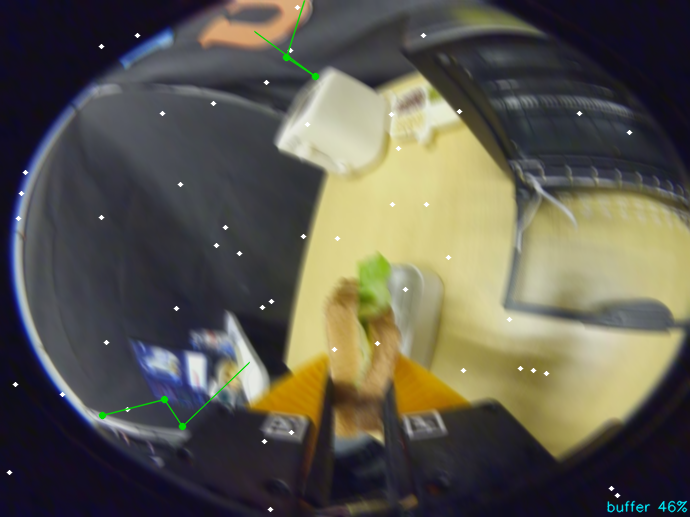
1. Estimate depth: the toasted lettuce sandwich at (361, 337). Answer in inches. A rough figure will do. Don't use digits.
Five inches.
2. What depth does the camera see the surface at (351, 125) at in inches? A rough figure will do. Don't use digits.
Thirteen inches.
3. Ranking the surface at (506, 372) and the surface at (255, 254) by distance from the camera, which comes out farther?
The surface at (255, 254).
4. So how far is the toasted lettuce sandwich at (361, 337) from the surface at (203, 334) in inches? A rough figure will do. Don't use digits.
Thirty-two inches.
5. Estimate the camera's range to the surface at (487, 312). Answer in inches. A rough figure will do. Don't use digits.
Eight inches.
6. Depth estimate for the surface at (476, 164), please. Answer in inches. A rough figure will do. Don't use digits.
Ten inches.
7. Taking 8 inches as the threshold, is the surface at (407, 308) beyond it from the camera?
Yes.
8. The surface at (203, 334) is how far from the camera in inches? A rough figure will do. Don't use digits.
Twenty-seven inches.
